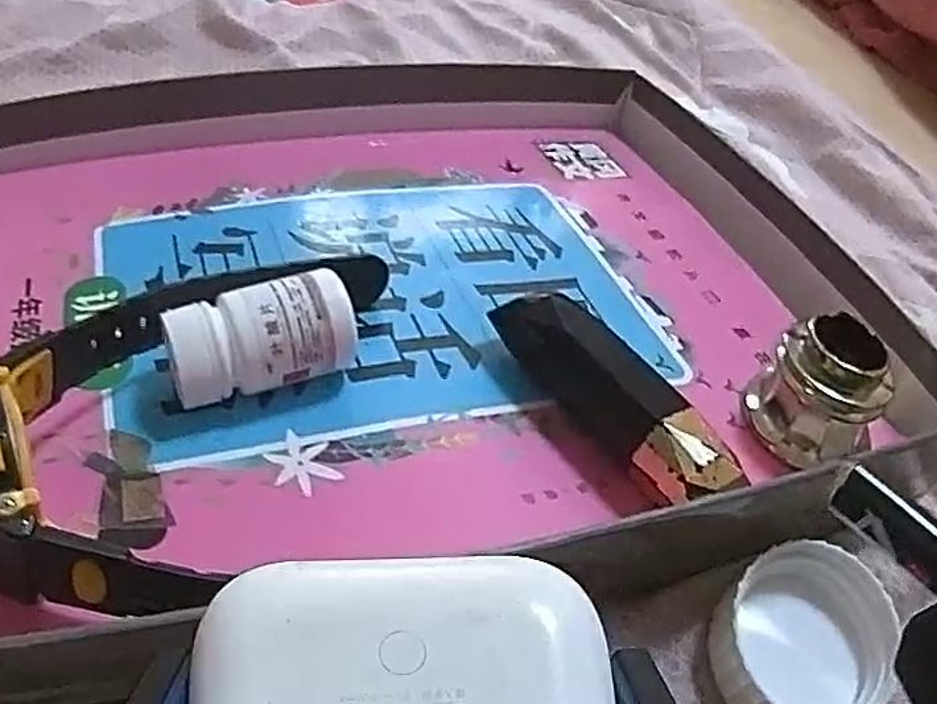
In a left-right flipped copy of this picture, which side would the white pill bottle located at (260, 341) be on relative to the small brass jar located at (818, 394), right or left?
(A) left
(B) right
Answer: B
When passing the white pill bottle located at (260, 341) over to the small brass jar located at (818, 394), does the object travel leftward in the photo?
(A) no
(B) yes
Answer: A
